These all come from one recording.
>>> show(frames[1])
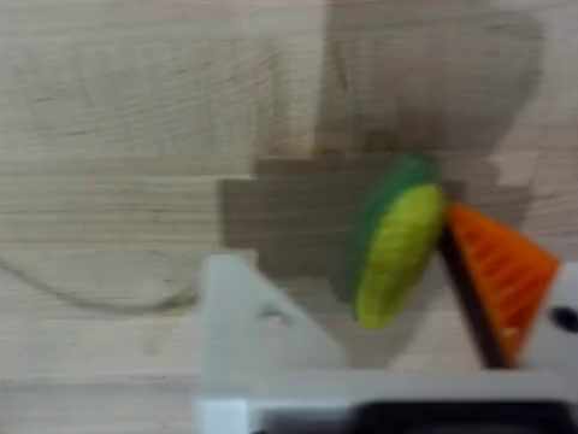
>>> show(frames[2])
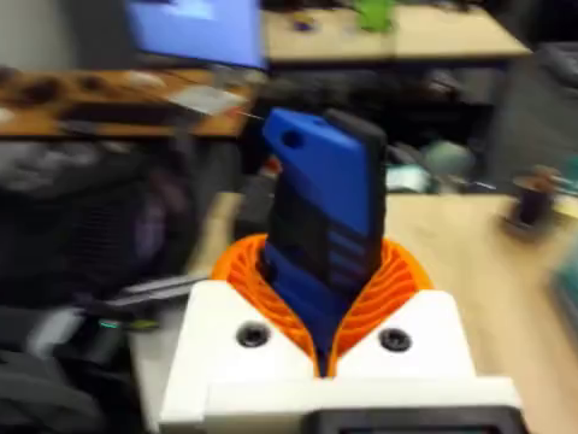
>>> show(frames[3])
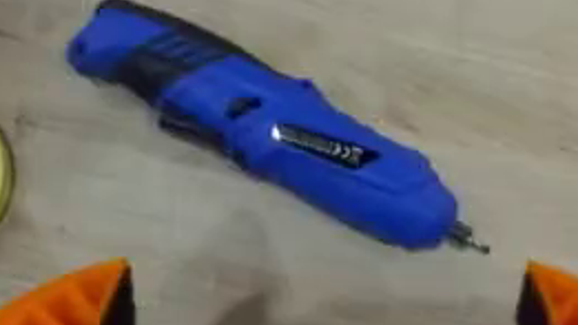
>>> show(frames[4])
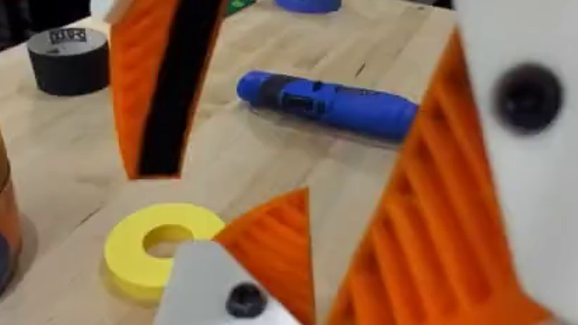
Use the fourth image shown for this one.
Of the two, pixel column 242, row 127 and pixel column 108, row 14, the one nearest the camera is pixel column 108, row 14.
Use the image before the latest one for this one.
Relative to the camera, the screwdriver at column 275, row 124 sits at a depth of 384mm.
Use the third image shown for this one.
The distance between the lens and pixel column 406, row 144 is 427mm.
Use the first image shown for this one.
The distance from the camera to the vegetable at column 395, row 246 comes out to 182mm.
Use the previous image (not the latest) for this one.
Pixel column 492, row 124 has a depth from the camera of 431mm.
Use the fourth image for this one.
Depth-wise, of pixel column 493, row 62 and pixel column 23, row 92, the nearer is pixel column 493, row 62.
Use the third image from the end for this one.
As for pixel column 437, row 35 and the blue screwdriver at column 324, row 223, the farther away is pixel column 437, row 35.
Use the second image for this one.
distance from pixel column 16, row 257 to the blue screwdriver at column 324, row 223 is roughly 924mm
